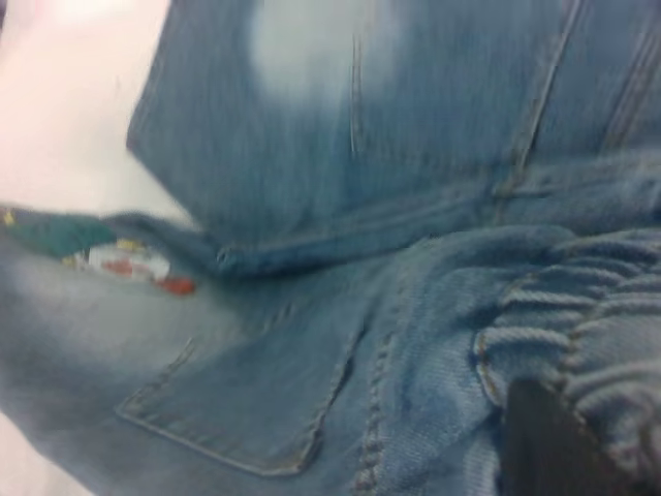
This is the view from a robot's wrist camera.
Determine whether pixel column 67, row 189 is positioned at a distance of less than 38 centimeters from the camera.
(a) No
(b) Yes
a
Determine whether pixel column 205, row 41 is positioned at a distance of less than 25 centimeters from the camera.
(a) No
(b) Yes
a
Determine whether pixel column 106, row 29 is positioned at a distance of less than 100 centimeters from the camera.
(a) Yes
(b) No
a
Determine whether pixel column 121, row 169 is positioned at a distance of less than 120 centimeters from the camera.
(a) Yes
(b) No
a
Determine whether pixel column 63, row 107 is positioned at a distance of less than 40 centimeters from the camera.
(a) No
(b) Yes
a
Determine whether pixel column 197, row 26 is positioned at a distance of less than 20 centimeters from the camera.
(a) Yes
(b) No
b
